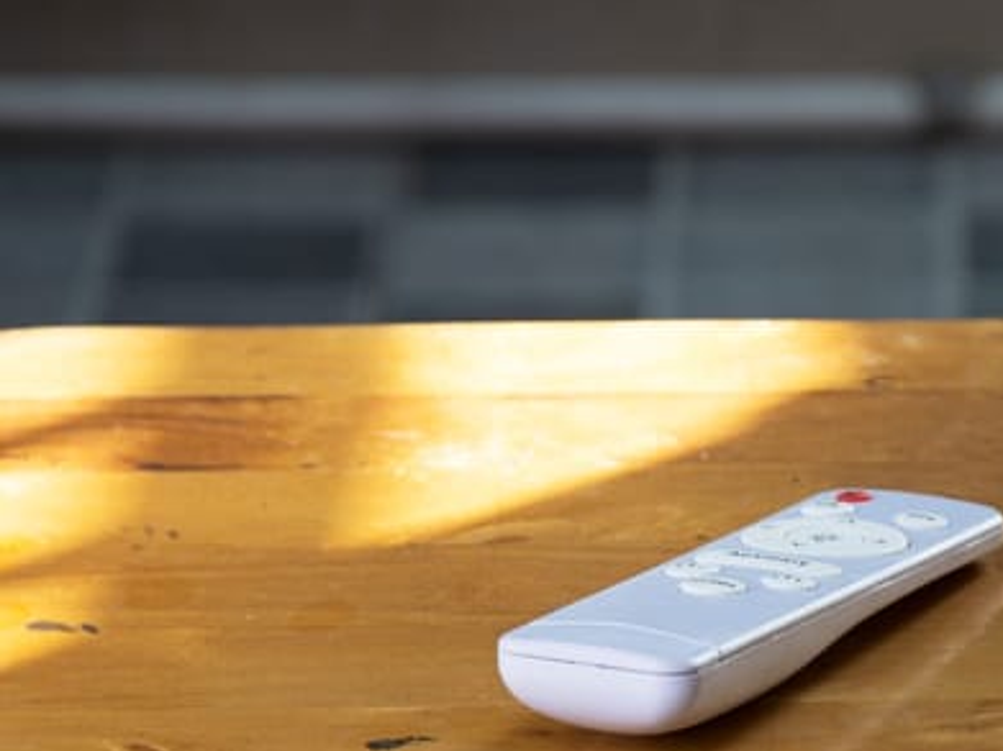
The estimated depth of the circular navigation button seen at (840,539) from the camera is 0.67 m.
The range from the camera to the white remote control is 0.62 m.
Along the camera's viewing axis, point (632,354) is 0.80 m out.
